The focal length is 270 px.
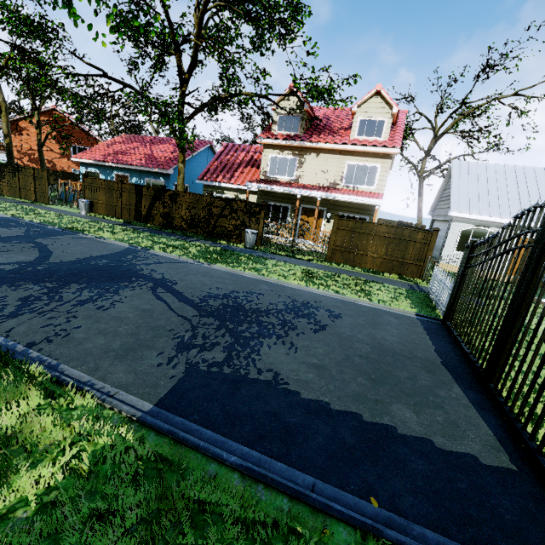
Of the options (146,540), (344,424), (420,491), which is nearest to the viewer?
(146,540)

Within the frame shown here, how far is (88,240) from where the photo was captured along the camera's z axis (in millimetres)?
12008

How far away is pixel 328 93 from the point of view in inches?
613

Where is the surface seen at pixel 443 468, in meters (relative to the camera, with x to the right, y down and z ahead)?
(2.08, 2.39, 3.32)

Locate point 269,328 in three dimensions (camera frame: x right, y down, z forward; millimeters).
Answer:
(-69, 1282, 6266)

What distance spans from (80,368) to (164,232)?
43.1 feet

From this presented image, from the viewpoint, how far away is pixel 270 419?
3688 millimetres

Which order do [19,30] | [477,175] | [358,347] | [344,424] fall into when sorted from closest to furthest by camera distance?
[344,424] < [358,347] < [19,30] < [477,175]

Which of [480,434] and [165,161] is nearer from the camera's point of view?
[480,434]

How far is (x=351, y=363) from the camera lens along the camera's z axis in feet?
17.5

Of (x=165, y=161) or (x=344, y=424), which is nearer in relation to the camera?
(x=344, y=424)

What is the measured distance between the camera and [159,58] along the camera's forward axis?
16406mm

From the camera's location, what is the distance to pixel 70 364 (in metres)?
4.21

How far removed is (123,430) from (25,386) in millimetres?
1596

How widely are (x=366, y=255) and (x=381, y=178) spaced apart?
5679 mm

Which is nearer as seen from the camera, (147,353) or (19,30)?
(147,353)

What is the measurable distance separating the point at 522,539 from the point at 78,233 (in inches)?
646

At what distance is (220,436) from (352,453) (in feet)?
5.37

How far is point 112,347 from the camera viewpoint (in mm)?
4723

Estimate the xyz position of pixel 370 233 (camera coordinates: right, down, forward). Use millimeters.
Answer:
(4712, -1856, 13055)

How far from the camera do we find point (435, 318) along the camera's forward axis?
8.51m

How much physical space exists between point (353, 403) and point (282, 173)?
16190 mm

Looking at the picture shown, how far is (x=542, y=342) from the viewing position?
3992mm
